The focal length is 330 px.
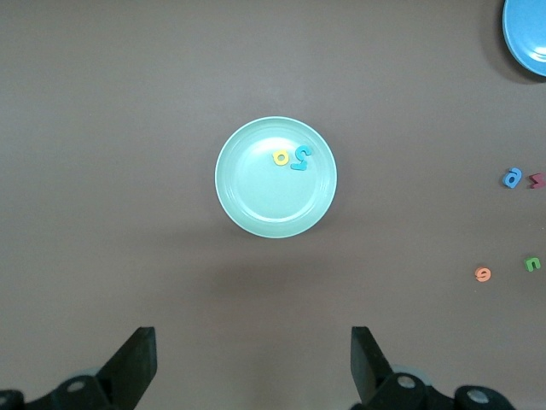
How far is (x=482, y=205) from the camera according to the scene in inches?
23.19

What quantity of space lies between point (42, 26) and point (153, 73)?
0.18 meters

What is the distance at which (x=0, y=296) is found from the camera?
574 millimetres

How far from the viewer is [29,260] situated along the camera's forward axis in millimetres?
566

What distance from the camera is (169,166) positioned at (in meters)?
0.55

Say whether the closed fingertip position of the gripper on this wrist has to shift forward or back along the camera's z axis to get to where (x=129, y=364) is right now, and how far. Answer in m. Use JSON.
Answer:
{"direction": "back", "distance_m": 0.042}

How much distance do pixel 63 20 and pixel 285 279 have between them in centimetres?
55.0

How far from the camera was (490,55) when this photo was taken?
0.55m

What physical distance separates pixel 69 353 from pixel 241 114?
1.734ft

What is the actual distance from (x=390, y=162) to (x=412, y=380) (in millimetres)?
508

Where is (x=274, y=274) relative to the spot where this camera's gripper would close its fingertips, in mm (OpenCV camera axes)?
(8, 55, 426)

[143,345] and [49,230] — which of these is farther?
[49,230]

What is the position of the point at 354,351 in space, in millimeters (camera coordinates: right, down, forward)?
(34, 62, 142)

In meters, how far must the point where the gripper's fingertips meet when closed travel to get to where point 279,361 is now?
0.51

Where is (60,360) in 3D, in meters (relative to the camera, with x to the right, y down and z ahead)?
(-0.394, 0.278, 0.598)

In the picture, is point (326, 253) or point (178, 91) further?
point (326, 253)

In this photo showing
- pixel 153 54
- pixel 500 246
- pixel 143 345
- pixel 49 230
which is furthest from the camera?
pixel 500 246

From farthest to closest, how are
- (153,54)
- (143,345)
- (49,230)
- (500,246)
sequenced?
(500,246), (49,230), (153,54), (143,345)

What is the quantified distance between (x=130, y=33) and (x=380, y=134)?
0.43 metres

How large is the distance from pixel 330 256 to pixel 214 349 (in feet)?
0.90

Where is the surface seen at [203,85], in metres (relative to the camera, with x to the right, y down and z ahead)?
(-0.117, -0.199, 0.533)

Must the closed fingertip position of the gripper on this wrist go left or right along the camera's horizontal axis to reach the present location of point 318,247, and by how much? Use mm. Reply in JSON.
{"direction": "right", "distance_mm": 86}

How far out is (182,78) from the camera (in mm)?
529

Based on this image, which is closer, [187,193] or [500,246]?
[187,193]

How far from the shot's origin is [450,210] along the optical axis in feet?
1.93

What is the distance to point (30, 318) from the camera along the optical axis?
1.911 ft

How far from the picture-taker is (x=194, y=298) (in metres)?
0.59
